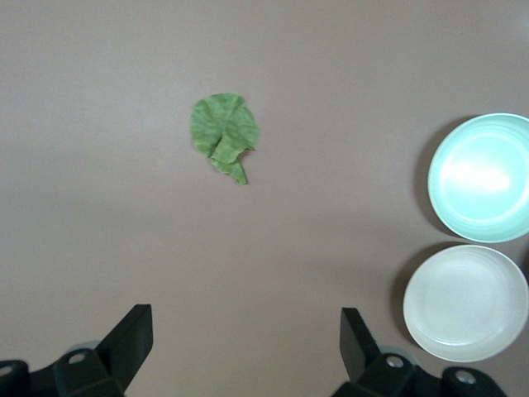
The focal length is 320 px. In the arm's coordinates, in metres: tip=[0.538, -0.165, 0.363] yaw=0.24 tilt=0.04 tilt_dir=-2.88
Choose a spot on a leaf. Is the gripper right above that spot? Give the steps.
Leaf: pixel (224, 133)
Going straight down, the gripper lands at: (269, 219)
Offset right in the image ~ -0.070 m
Offset up in the image ~ 0.141 m
Image right, in the arm's axes = (cos(yaw), sin(yaw)) = (cos(0.24), sin(0.24)) = (0.971, 0.238)
Image up, in the arm's axes = (-sin(yaw), cos(yaw)) = (-0.238, 0.971)
Move = offset right * image right + offset up * image up = -0.070 * (0.971, 0.238) + 0.141 * (-0.238, 0.971) = (-0.102, 0.120) m
Goal = tip + move = (0.538, -0.165) + (-0.102, 0.120) = (0.436, -0.045) m
Distance to move = sqrt((-0.102)**2 + 0.120**2) = 0.157 m
Lined up (within 0.02 m)? 0.157 >= 0.02, so no
